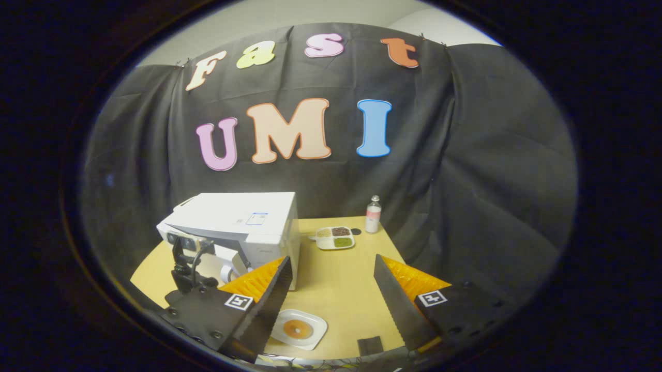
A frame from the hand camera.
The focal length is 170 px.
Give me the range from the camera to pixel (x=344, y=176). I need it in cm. 72
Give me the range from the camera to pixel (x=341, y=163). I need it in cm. 70
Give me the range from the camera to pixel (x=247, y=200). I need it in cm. 48
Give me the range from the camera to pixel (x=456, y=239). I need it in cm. 58
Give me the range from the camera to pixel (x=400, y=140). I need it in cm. 66
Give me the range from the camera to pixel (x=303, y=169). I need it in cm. 70
